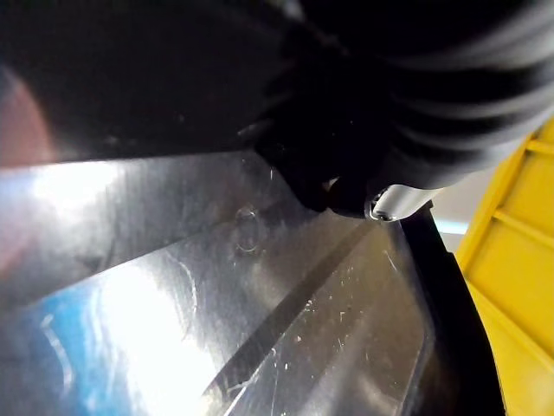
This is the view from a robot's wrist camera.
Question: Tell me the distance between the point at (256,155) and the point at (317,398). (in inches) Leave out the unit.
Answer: 3.3

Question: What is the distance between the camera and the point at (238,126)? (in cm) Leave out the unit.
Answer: 7.9

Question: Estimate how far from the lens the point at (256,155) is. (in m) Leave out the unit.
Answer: 0.090

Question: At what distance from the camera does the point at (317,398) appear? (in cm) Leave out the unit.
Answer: 8.6

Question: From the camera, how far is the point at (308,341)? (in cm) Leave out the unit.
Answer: 8.6

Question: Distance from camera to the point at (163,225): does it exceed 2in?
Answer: Yes.

